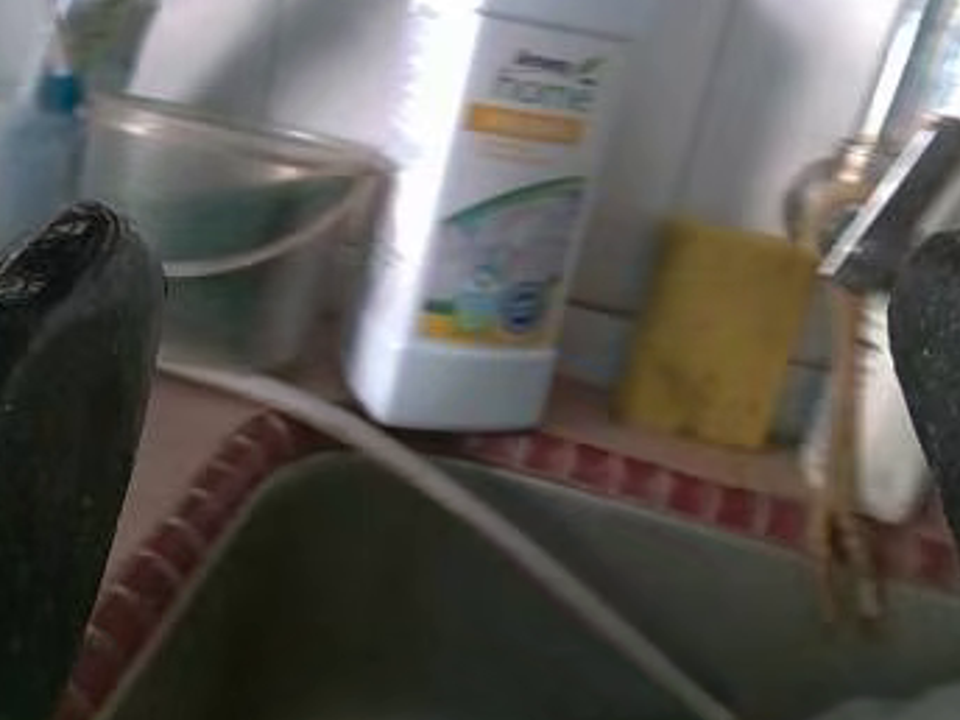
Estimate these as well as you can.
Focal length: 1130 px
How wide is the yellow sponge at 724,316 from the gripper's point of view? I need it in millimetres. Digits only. 60
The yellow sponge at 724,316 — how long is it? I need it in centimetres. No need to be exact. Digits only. 9
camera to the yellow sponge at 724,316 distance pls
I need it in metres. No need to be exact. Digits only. 0.46
